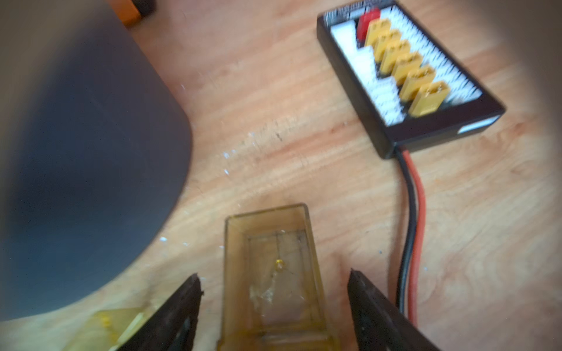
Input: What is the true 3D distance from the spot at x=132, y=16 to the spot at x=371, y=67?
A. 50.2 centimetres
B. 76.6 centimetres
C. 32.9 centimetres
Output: C
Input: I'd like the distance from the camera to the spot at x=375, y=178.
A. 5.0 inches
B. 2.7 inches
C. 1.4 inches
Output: A
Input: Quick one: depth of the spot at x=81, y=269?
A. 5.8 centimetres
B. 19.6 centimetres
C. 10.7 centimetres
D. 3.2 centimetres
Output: C
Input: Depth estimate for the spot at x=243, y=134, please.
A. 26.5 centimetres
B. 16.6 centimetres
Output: B
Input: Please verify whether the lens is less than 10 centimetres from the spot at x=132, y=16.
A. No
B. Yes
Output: A
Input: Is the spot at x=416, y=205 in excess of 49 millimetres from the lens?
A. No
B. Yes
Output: B
